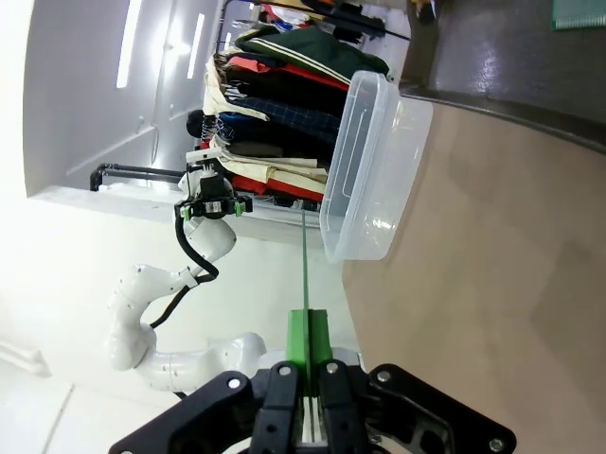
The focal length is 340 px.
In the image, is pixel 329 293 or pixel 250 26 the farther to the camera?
pixel 329 293

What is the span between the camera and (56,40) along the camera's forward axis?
57.27 inches

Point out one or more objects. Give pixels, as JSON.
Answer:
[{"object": "held PCB", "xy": [303, 266]}]

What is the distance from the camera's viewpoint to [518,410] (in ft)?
0.752

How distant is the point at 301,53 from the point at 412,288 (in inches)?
51.84

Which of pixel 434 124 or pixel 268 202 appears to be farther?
pixel 268 202

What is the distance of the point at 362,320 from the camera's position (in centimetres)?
67.8

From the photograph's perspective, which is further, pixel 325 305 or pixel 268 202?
pixel 268 202

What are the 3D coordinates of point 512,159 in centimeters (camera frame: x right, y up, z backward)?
(21.7, 8.0, -30.3)

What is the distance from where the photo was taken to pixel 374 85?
0.549 meters

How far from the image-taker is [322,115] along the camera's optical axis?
1.597 meters

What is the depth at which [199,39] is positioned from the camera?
446.1 centimetres

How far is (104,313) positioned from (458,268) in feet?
7.636

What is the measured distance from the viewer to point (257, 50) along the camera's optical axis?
57.91 inches

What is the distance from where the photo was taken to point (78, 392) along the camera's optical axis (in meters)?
2.363

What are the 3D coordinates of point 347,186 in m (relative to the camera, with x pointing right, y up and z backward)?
(0.086, 0.100, -0.679)

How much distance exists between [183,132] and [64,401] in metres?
4.141

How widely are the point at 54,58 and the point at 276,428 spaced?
2416 millimetres
